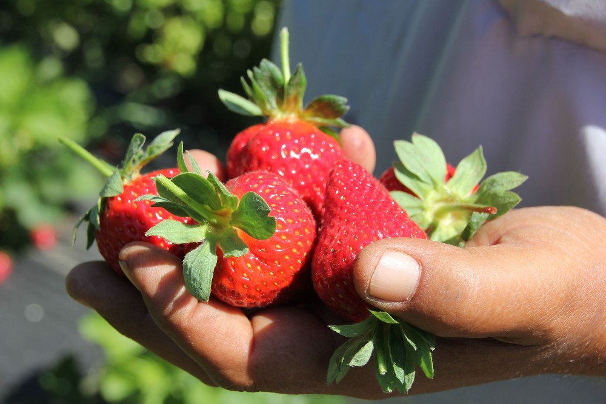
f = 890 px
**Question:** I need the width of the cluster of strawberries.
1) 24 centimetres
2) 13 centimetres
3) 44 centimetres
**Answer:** 2)

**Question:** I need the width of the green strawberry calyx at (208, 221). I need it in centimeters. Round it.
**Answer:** 3 centimetres

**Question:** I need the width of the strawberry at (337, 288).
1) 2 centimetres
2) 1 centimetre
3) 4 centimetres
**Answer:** 3)

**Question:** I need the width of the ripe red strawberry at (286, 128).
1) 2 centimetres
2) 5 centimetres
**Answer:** 2)

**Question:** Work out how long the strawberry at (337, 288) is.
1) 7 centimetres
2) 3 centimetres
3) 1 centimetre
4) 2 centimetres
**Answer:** 1)

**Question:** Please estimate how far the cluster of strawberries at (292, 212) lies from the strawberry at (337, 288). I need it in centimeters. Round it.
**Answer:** 3 centimetres

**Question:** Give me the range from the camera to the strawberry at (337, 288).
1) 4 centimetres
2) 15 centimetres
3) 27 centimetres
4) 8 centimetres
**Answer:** 3)

